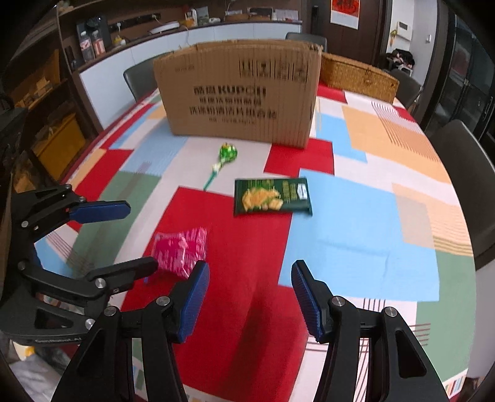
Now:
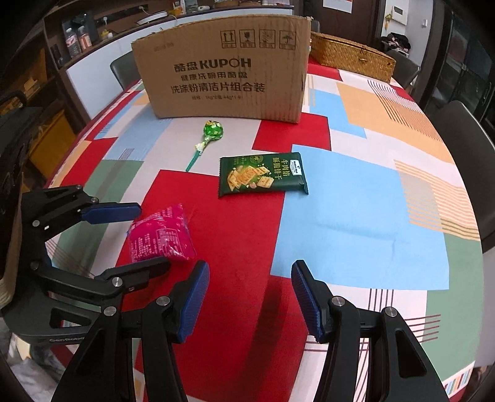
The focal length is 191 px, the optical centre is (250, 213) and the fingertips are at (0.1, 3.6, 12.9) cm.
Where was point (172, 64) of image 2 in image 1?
[192, 85]
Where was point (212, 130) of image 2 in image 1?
[227, 152]
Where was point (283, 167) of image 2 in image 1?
[291, 191]
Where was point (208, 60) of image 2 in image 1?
[226, 86]
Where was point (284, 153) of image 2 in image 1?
[292, 178]
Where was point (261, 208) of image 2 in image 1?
[271, 227]
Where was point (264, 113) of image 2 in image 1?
[275, 138]
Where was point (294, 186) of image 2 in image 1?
[300, 208]
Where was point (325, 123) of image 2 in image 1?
[330, 148]
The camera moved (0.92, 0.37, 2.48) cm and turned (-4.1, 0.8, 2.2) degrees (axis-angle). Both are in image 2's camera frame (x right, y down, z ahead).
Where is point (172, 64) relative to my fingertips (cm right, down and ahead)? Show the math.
Same point in image 1: (192, 85)
Lens distortion: too large to triangulate
Depth by eye ≈ 17.3 cm
Right of the camera ≈ -10.0 cm
Down from the camera ≈ -19.0 cm
Offset = (right, down, depth) - fingertips = (-10.0, -19.0, 17.3) - (0.1, 3.6, 12.9) = (-10.1, -22.6, 4.4) cm
Would closing now pinch that exact spot? no
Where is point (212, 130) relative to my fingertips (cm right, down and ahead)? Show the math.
Same point in image 1: (227, 152)
Lens distortion: small
Without the rotation = (227, 152) rotated by (4.1, -0.8, -2.2) degrees = (221, 137)
Parallax in x = 221 - 212 = 9 px, too small to triangulate
Depth by eye ≈ 21.1 cm
Right of the camera ≈ -4.6 cm
Down from the camera ≈ -9.9 cm
Offset = (right, down, depth) - fingertips = (-4.6, -9.9, 21.1) - (0.1, 3.6, 12.9) = (-4.7, -13.5, 8.2) cm
Would closing now pinch that exact spot? no
